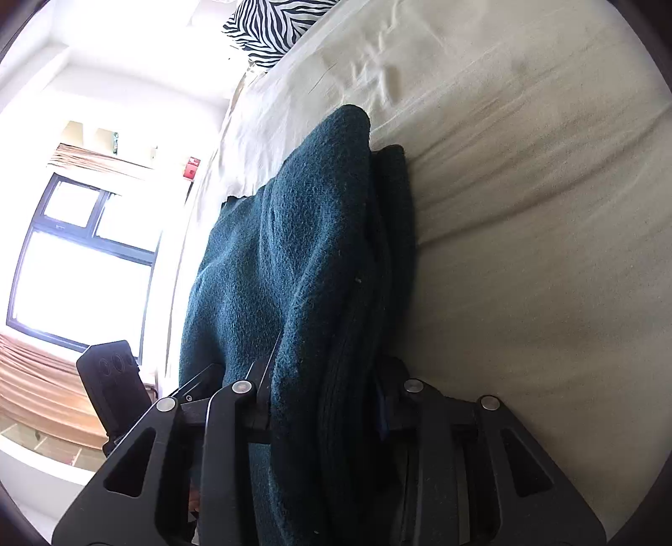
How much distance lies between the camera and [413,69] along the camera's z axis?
0.432 feet

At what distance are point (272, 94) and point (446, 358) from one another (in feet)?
1.761

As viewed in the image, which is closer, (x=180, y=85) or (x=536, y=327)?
(x=536, y=327)

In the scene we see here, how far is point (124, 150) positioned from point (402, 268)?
281.0 centimetres

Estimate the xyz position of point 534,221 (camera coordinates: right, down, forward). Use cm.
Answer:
(7.2, -1.6, 6.8)

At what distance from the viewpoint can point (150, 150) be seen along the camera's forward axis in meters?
1.869

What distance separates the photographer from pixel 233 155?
0.514 m

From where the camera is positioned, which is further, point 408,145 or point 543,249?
point 408,145

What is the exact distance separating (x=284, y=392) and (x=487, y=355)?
2.87 inches

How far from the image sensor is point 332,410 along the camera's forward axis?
86mm

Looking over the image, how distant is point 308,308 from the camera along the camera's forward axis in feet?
0.321

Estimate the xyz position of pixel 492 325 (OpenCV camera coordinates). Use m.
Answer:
(0.057, 0.020, 0.075)

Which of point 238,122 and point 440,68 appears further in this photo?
point 238,122

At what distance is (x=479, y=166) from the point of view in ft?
0.291

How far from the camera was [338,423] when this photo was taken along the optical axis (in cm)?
8.5

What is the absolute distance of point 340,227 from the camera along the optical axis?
0.345 feet

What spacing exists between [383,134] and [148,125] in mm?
2260
